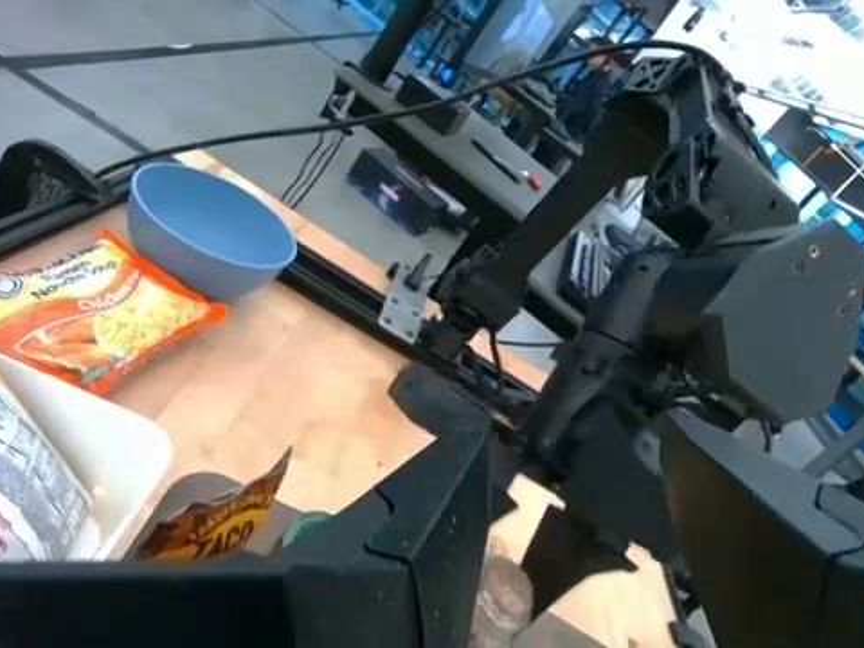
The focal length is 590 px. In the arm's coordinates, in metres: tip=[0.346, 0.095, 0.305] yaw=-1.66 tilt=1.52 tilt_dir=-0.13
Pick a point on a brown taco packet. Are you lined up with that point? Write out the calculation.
Brown taco packet: at (209, 524)
Spot straight below the gripper: below the picture
Offset right in the picture ≈ -0.051 m
Offset up in the picture ≈ 0.116 m
Picture right, in the arm's axes = (cos(yaw), sin(yaw)) = (cos(-1.66), sin(-1.66)) = (-0.089, -0.996)
Picture up, in the arm's axes = (-sin(yaw), cos(yaw)) = (0.996, -0.089)
Move = offset right × picture right + offset up × picture up = -0.051 × (-0.089, -0.996) + 0.116 × (0.996, -0.089) = (0.120, 0.040) m
Target = tip + move = (0.346, 0.095) + (0.120, 0.040) = (0.466, 0.135) m
Length of the move = √(0.120² + 0.040²) = 0.126 m
Lined up (within 0.02 m)? 0.126 ≥ 0.02, so no
